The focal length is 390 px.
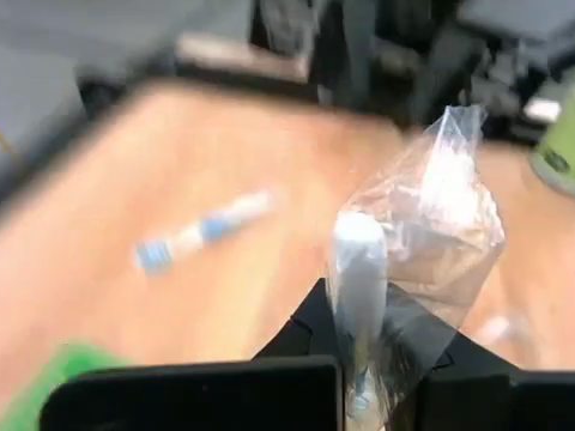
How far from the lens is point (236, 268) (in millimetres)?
390

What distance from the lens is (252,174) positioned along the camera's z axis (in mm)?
496

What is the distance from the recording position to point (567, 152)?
18.53 inches

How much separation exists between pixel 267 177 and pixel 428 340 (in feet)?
1.427

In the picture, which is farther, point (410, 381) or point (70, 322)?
point (70, 322)

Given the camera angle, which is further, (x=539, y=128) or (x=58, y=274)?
(x=539, y=128)

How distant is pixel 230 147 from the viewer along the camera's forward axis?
1.753 feet

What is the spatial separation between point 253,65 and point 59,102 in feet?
6.386

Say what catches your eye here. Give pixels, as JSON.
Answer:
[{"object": "wrapped toothbrush", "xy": [356, 281]}]

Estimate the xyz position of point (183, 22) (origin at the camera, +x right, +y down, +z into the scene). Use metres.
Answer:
(-0.798, -1.504, 3.089)

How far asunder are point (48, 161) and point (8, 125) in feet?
6.319

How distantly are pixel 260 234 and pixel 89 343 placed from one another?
0.605ft

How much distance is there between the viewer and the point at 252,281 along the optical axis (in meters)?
0.380

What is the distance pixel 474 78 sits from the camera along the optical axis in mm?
235

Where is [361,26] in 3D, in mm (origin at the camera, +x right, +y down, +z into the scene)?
(40, -102, 208)

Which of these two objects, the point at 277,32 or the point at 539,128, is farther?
the point at 539,128

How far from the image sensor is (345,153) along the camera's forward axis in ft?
1.755

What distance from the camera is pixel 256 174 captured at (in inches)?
19.56
